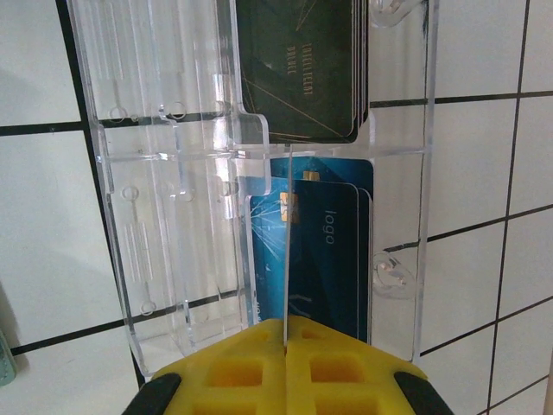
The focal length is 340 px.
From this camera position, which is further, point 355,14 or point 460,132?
point 460,132

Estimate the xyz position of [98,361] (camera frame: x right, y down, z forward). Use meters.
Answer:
(-0.092, 0.078, 0.175)

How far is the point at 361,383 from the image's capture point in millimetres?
60

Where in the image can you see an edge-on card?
(288, 259)

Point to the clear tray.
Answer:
(155, 173)

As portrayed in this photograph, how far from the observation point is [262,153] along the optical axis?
0.118m

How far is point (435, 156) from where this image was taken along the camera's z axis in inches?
9.45

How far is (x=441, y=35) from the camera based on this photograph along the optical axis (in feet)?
0.724

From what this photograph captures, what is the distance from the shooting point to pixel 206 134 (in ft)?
0.567

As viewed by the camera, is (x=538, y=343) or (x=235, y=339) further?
(x=538, y=343)

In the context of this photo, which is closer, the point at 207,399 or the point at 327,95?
the point at 207,399

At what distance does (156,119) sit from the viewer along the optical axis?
0.162 m

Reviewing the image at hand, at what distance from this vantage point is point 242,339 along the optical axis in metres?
0.078

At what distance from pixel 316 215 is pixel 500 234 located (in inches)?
9.89

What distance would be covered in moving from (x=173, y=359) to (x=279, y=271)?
0.107 m

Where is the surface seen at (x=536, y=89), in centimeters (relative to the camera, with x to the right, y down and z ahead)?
(20.7, -9.7, 26.9)

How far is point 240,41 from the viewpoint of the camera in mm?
114

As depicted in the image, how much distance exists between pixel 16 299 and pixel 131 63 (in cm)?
12.0

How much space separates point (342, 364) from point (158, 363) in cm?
14.9
